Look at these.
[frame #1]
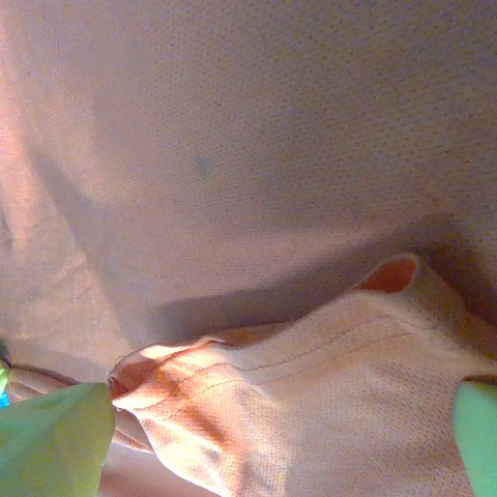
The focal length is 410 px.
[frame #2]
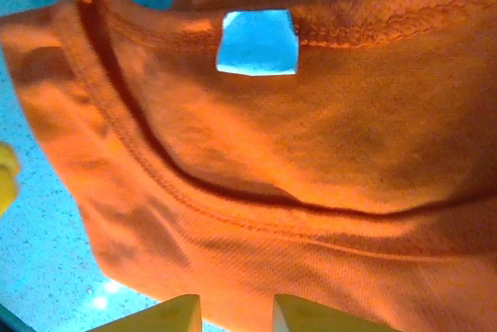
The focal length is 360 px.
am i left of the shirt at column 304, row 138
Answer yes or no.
Yes

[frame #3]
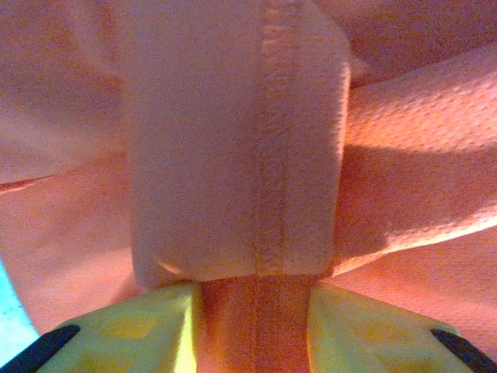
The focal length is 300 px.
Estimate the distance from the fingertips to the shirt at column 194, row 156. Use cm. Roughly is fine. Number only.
5

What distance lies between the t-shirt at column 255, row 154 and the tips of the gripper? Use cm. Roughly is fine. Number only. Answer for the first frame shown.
6

